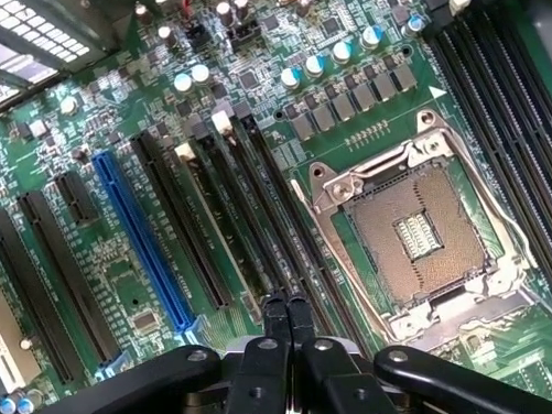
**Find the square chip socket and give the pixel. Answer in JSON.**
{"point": [419, 232]}

